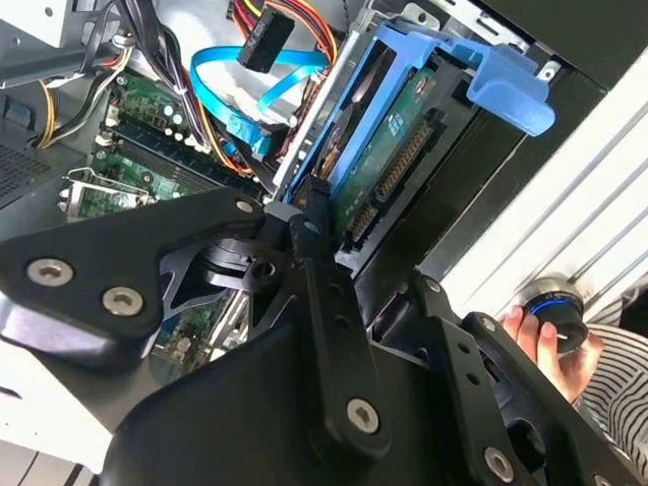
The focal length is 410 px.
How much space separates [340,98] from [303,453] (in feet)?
0.55

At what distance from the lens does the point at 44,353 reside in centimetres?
6.2

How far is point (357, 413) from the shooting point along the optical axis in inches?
2.53

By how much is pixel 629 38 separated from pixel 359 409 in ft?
0.60

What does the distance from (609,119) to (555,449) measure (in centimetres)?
35.7

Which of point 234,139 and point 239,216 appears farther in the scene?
point 234,139

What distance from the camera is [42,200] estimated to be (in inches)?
12.76

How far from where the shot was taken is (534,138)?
0.18m

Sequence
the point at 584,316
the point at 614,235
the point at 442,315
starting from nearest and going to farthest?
1. the point at 442,315
2. the point at 614,235
3. the point at 584,316

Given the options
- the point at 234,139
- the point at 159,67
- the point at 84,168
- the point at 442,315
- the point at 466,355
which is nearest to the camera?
the point at 466,355

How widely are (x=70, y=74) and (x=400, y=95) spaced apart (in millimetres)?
233

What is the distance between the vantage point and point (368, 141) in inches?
5.54

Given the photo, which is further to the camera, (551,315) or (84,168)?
(551,315)

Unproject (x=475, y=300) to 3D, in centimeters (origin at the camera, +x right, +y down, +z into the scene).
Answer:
(16.8, 6.3, 44.7)

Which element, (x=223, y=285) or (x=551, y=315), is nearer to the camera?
(x=223, y=285)

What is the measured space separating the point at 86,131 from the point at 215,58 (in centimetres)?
21.3

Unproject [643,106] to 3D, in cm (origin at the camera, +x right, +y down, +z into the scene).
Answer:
(26.9, -11.5, 33.7)

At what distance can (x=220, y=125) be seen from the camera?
28.8cm

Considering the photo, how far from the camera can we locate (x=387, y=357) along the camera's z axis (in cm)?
8.8

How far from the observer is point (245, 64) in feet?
0.52

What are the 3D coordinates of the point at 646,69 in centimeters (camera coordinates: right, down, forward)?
(26.0, -14.0, 32.3)

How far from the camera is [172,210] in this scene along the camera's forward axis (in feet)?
0.31

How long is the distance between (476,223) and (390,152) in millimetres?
101
